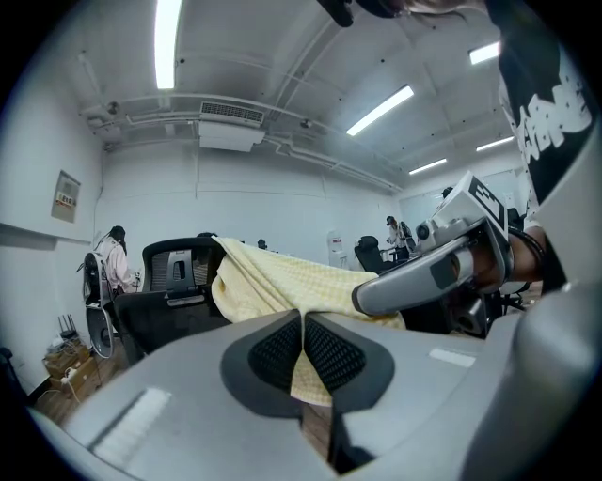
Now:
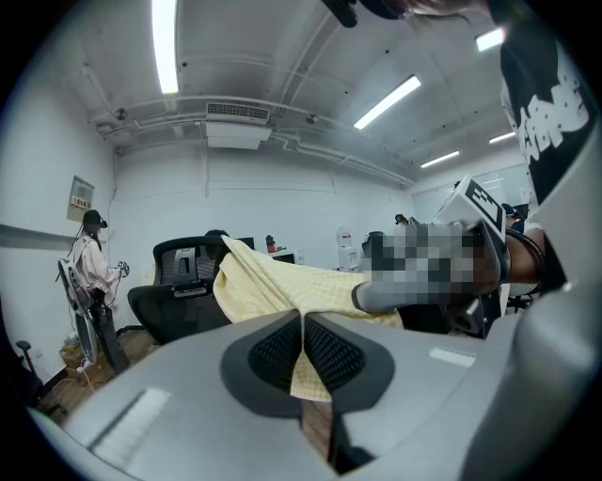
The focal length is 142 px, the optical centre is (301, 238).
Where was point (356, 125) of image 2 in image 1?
[348, 131]
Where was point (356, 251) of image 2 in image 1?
[346, 255]
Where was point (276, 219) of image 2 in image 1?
[267, 223]
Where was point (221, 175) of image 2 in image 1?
[212, 176]
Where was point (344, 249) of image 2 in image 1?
[335, 253]
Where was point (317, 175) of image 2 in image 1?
[308, 179]
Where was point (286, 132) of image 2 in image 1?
[279, 136]
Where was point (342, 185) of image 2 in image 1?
[333, 190]
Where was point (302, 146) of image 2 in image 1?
[294, 150]
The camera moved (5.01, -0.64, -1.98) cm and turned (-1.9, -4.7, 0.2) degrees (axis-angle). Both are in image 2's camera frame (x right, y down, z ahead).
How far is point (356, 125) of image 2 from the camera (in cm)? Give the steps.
Match in image 1: (348, 131)
Lens distortion: too large to triangulate
Depth ≈ 184.1 cm
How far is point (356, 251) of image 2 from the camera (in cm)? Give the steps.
Match in image 1: (346, 255)
Lens distortion: small
Corrected for the turn = (346, 255) rotated by (1.9, 4.7, -0.2) degrees = (359, 250)
Parallax in x = 359 - 356 = 3 px, too small to triangulate
Depth ≈ 289.6 cm
